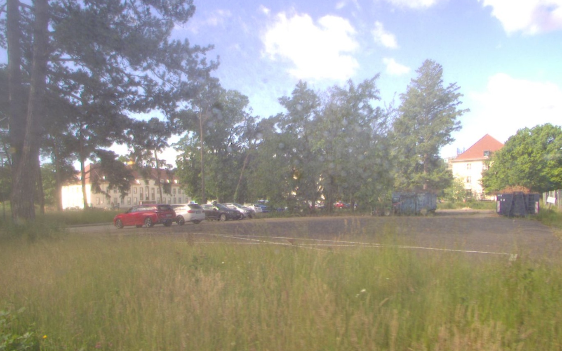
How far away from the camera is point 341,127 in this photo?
3221cm

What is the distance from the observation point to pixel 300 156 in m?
34.3

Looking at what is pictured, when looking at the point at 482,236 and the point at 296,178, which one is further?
the point at 296,178

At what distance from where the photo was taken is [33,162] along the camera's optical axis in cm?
1475

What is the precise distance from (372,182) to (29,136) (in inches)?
904

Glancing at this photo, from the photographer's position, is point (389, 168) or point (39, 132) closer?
point (39, 132)

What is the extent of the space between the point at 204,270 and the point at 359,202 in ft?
86.7

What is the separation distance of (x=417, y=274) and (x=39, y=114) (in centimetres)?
1502

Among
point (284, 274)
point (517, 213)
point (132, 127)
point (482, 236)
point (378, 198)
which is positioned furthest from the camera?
point (378, 198)

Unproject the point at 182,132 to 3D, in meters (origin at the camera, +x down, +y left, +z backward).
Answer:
(-2.10, 4.96, -20.49)

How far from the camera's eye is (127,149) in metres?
20.8

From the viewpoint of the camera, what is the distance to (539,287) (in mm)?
3919

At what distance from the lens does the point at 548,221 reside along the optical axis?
73.9 feet

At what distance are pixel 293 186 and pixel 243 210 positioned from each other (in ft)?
15.4

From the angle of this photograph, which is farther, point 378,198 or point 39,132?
point 378,198

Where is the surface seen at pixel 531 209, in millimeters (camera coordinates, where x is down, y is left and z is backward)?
(2156, -16396, -27219)

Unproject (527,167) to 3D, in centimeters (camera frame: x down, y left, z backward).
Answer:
(-120, -3934, -6700)

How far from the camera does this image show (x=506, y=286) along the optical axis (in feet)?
14.8

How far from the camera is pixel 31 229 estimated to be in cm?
1217

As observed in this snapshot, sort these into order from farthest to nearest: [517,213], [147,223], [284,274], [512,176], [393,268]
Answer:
1. [512,176]
2. [517,213]
3. [147,223]
4. [284,274]
5. [393,268]

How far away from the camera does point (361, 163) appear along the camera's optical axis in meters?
28.3

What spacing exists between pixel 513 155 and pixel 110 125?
2682 inches

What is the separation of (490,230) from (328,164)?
14669 millimetres
